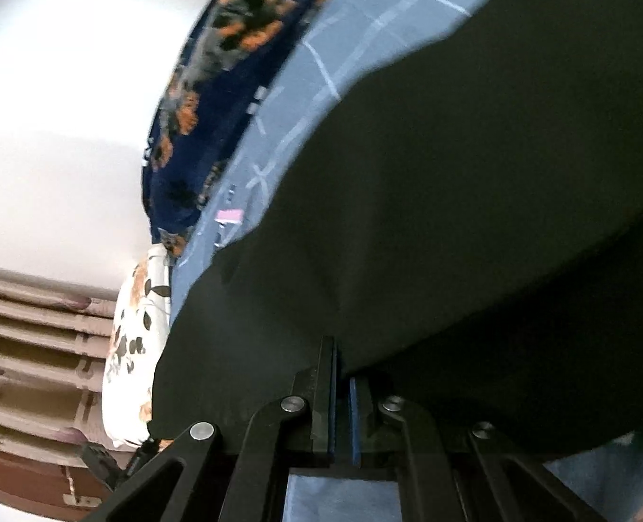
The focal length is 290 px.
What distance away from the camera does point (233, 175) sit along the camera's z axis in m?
0.420

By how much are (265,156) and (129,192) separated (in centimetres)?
60.3

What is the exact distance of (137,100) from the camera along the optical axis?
0.478m

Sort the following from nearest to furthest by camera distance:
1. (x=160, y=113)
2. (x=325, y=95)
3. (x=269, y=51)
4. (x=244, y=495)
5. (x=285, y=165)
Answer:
(x=244, y=495) < (x=325, y=95) < (x=285, y=165) < (x=269, y=51) < (x=160, y=113)

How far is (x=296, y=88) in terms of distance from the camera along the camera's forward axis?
0.977 ft

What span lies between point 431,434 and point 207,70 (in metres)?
0.475

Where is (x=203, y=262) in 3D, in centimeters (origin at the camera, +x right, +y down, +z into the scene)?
(-20.4, 0.1, 47.6)

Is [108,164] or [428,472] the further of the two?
[108,164]

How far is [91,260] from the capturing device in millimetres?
846

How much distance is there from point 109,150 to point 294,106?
57.8 centimetres

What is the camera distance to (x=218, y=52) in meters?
0.321

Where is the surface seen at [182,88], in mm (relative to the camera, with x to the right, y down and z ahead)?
(-241, -294, 392)

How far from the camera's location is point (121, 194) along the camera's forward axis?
677 millimetres

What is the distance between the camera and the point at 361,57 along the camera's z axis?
0.208 meters

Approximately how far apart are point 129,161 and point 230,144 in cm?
39.8

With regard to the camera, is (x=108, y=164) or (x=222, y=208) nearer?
(x=222, y=208)

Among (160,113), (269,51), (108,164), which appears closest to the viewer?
(269,51)

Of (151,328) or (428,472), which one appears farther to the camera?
(151,328)

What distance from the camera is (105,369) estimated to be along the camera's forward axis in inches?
29.27

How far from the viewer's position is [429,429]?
6.1 centimetres

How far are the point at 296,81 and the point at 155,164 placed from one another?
374 millimetres

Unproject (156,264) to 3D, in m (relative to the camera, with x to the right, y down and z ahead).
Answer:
(-0.486, 0.006, 0.759)

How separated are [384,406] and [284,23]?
429 millimetres
